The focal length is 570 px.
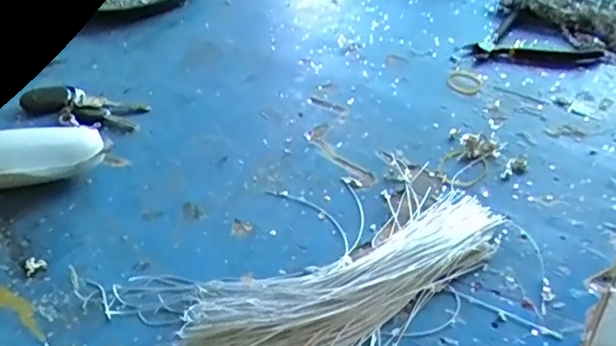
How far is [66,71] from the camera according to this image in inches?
26.22

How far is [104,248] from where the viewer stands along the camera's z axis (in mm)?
446

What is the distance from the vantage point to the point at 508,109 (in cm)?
57.7

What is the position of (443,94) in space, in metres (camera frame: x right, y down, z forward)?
(0.144, -0.084, 0.605)

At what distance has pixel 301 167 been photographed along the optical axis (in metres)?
0.52

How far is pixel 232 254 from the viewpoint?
43.8 centimetres

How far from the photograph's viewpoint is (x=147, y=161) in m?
0.53

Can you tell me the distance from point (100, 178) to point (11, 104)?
0.17 m

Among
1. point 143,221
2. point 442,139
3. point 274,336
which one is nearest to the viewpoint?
point 274,336

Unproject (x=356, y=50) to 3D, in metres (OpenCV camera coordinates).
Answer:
(0.059, -0.147, 0.687)

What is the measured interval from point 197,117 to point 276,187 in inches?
5.52

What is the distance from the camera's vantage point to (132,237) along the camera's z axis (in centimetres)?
45.3

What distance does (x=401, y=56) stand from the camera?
0.67 m

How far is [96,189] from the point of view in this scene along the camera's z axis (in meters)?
0.50

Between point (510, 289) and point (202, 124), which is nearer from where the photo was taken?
point (510, 289)

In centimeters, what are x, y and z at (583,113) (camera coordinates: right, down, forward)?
(27.6, -6.0, 57.2)

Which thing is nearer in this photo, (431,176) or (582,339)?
(582,339)

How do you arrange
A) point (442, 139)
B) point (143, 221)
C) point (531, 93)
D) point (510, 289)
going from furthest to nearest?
point (531, 93) > point (442, 139) > point (143, 221) > point (510, 289)

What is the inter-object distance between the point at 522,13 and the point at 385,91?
28.3 cm

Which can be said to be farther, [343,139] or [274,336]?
[343,139]

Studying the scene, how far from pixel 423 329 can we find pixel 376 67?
1.173 ft

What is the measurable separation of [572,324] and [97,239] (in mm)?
356

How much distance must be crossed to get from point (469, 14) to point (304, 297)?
537 mm
